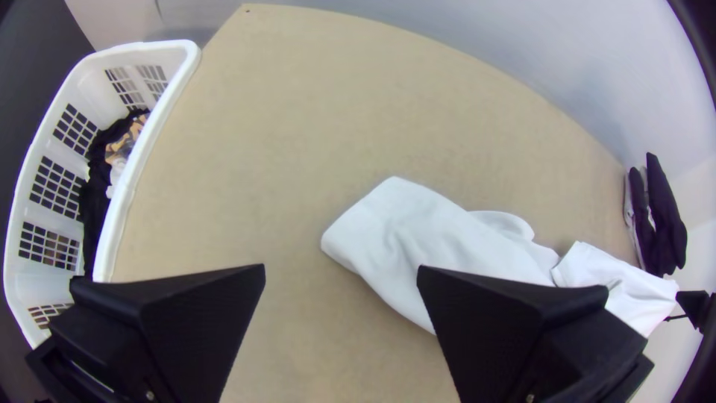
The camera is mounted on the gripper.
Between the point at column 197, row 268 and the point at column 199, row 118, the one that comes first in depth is the point at column 197, row 268.
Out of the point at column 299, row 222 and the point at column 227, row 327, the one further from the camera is the point at column 299, row 222.
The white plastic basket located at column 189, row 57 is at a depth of 10.4 inches.
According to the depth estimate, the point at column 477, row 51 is 16.7 inches from the camera.
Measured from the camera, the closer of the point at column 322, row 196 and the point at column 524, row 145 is the point at column 322, row 196.
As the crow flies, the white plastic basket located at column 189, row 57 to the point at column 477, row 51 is 21.4 inches.
